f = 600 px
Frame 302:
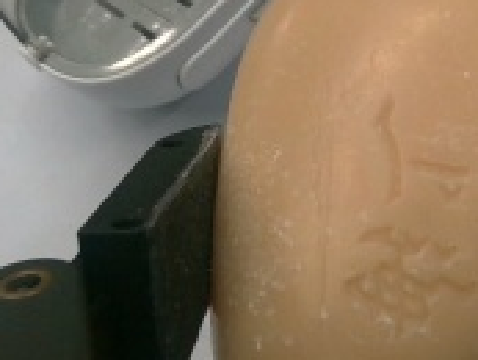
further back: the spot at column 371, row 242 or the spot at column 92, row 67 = spot at column 92, row 67
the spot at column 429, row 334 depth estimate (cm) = 8
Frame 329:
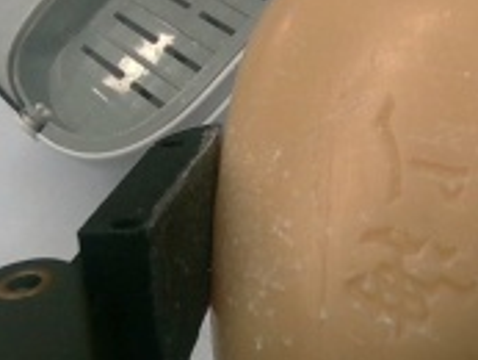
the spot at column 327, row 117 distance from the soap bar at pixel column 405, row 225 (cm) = 2
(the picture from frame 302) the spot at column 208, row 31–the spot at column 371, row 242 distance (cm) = 14
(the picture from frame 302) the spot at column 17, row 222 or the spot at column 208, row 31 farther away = spot at column 17, row 222
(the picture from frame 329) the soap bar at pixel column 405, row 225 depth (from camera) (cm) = 8
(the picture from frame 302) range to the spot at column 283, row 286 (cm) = 8
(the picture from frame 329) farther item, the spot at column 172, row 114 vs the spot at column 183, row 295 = spot at column 172, row 114
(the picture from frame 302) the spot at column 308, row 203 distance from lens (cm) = 8
